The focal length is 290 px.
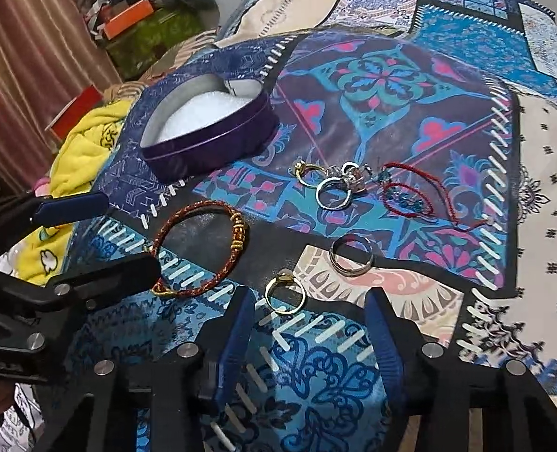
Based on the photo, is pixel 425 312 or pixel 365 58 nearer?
pixel 425 312

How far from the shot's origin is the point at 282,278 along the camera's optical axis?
143 mm

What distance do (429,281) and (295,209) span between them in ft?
0.28

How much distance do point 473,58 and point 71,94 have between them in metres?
1.98

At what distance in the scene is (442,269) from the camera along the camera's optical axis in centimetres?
12.7

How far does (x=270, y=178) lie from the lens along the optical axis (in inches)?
7.25

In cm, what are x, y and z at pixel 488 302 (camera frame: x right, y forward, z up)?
(9.9, 10.9, -3.7)

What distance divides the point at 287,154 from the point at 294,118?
0.04m

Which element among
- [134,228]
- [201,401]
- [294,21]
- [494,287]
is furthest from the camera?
[294,21]

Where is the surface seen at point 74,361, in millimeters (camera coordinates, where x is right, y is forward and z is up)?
(-132, 136, -85)

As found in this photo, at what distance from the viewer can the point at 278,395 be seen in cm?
10.2

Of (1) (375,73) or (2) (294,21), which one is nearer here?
(1) (375,73)

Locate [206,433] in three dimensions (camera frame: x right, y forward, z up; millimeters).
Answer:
(-31, 94, -85)

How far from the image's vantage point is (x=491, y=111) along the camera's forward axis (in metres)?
0.15

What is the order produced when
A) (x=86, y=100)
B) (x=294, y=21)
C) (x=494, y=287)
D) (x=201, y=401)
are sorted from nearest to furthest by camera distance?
1. (x=201, y=401)
2. (x=494, y=287)
3. (x=294, y=21)
4. (x=86, y=100)

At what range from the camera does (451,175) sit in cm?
15.2

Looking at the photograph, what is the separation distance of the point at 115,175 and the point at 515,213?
0.31 m

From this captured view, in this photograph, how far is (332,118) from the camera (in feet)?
0.62

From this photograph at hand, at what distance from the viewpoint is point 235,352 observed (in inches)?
3.38

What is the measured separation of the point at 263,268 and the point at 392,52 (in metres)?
0.21

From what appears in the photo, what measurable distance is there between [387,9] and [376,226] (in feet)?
1.73

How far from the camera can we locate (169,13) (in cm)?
123.2
